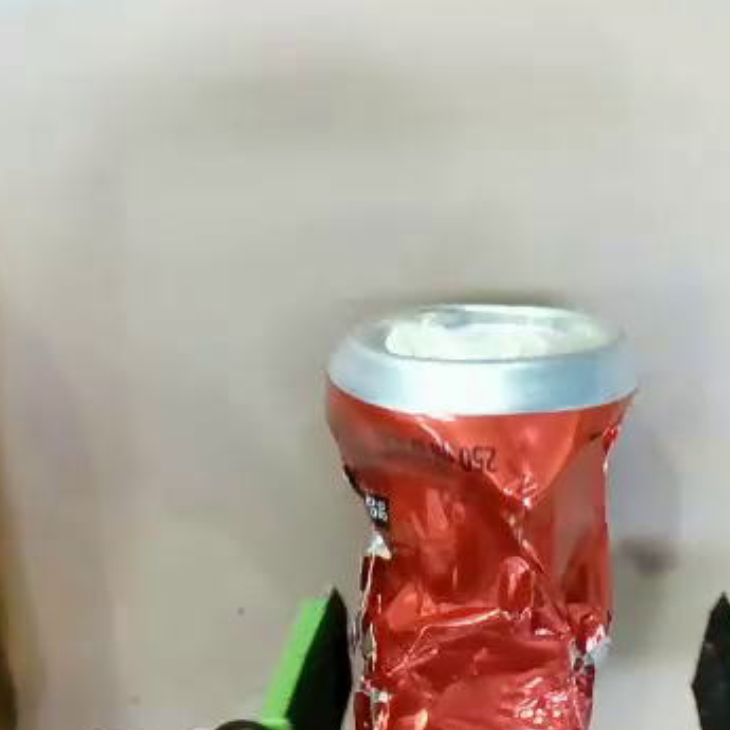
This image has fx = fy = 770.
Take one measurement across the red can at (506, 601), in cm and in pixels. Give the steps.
Real size ≈ 4.2 cm
Edges: (362, 601), (610, 601)
Size in pixels = 610 - 362 = 248 px
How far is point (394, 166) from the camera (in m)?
0.141
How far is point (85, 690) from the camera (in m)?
0.168
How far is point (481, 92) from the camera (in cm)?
13.8
